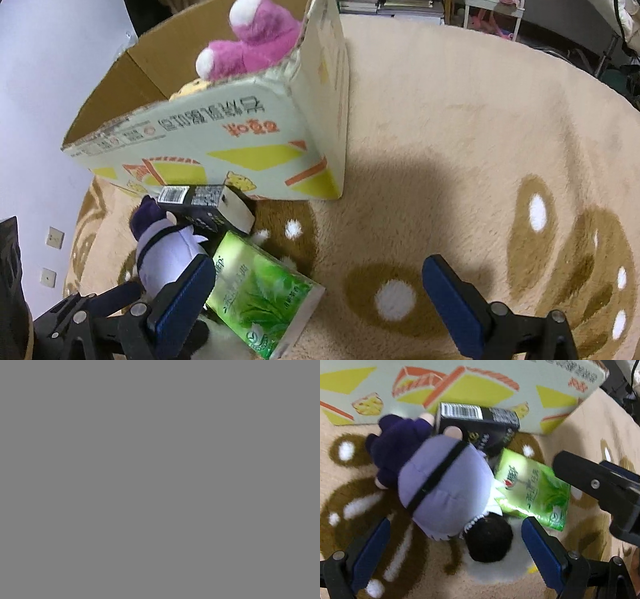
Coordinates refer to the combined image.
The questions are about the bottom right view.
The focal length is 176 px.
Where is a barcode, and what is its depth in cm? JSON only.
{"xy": [461, 411], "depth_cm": 12.3}
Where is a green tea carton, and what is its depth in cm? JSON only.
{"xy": [533, 489], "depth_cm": 13.1}
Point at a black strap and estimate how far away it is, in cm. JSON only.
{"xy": [437, 477], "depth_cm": 10.2}
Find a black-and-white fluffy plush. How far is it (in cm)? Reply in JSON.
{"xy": [490, 543], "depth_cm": 10.5}
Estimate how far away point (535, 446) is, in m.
0.180
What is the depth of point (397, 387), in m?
0.110
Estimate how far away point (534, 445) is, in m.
0.180
